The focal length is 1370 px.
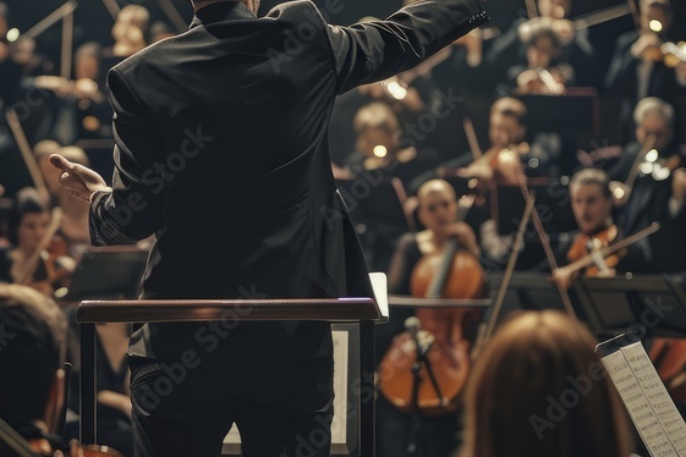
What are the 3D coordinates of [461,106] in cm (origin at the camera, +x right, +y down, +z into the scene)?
(75, -77, 880)

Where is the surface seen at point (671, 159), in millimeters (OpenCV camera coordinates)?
(1821, -385, 7757)

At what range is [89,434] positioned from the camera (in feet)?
7.29

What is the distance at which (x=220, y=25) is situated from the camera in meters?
2.30

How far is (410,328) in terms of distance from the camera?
19.1 feet

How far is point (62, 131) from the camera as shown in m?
8.48

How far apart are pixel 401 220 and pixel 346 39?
4.83m

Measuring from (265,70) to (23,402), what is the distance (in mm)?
684

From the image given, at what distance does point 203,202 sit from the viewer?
2255 mm

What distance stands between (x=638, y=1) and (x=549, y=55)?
341cm

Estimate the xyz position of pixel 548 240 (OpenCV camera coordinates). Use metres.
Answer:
(1.03, 0.06, 6.97)

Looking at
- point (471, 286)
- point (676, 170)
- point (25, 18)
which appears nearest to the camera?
point (471, 286)

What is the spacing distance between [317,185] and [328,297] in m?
0.19

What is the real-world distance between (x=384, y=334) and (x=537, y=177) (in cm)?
227

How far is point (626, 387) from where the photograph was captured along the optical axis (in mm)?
2999

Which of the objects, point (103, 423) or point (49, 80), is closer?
point (103, 423)

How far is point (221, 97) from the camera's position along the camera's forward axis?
2241mm

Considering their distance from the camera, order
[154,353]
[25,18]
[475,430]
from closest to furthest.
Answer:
[475,430] → [154,353] → [25,18]

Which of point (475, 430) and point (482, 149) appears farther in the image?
point (482, 149)

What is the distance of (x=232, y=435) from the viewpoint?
3607 mm

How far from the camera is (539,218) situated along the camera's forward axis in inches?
279

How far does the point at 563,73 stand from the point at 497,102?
76 cm
